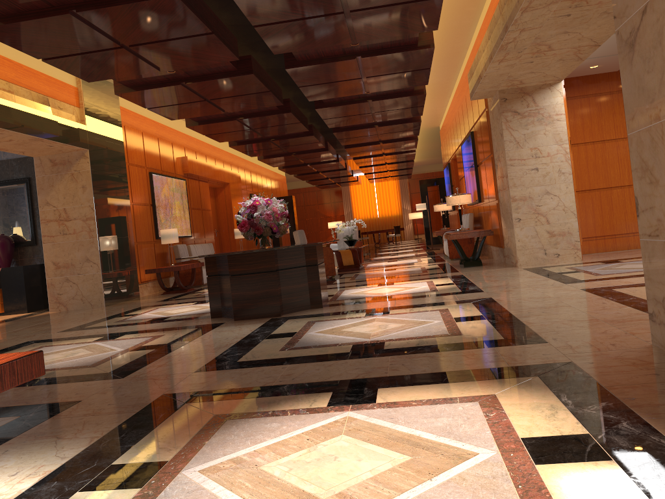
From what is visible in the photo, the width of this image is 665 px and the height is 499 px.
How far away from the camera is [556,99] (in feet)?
28.7

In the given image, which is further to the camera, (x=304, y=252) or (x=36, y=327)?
(x=36, y=327)

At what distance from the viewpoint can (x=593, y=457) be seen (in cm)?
187

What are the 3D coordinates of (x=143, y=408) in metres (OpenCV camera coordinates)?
(-1.02, 0.98, 3.09)

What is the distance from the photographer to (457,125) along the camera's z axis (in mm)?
14389

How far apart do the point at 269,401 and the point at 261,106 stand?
821 centimetres

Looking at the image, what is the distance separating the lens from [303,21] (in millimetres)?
6617

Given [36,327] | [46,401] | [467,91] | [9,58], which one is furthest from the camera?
[467,91]

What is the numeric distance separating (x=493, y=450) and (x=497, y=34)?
18.5 ft

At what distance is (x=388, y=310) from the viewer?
5757 millimetres

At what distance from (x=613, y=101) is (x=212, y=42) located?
22.2 ft

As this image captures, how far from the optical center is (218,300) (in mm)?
6653

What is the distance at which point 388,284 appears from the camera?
327 inches

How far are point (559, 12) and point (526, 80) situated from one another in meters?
2.81

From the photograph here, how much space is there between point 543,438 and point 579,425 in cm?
19

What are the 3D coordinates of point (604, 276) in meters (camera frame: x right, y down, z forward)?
(3.10, 0.57, 6.54)

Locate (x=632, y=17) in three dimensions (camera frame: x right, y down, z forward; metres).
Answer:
(1.59, -1.10, 3.04)

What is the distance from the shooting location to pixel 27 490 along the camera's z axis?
2.12m

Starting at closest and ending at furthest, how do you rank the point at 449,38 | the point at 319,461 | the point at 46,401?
the point at 319,461 < the point at 46,401 < the point at 449,38

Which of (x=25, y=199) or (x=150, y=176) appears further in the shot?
(x=150, y=176)

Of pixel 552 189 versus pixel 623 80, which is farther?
pixel 552 189

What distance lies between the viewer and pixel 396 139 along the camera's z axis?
16815mm

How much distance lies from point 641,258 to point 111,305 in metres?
8.48
